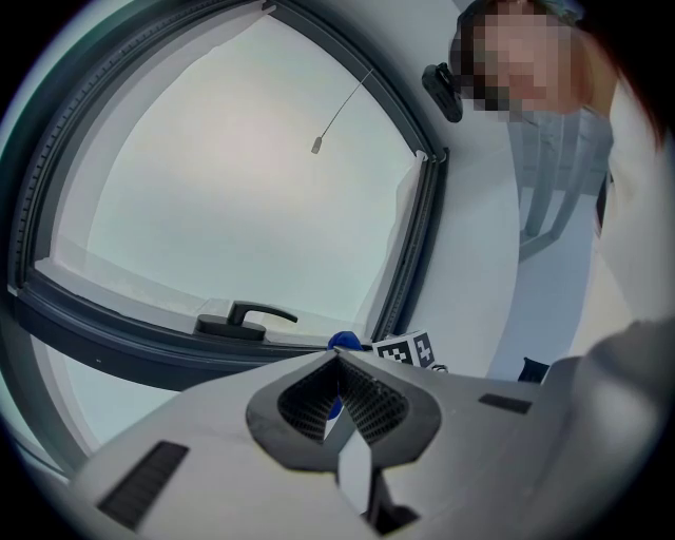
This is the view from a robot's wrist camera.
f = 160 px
Now find how far the spot at (406, 216) is from the blue cloth at (344, 341).
Answer:
Around 43.1 centimetres
Estimate the distance that separates the spot at (484, 288) and the spot at (379, 309).
Answer:
Around 30.7 centimetres
Is the spot at (406, 216) out past 20 centimetres from the camera? (Y/N)
Answer:
Y
